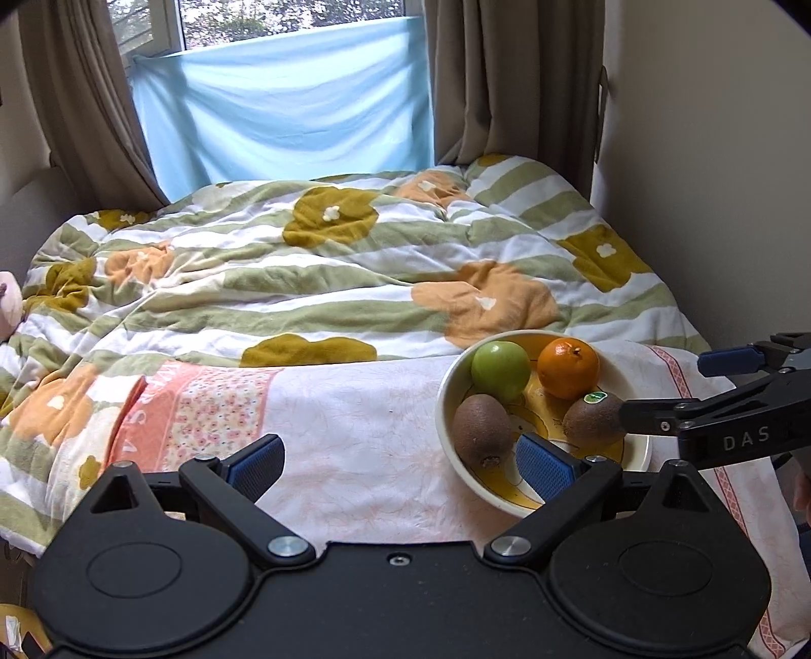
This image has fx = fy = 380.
Once the photo is flipped top to bottom, which side of the frame holds the orange at (567,362), right or left?
Answer: right
Suppose a robot drags the orange at (567,362) a little to the right. Relative to the image, is that toward the centre or away from the centre?
Answer: away from the centre
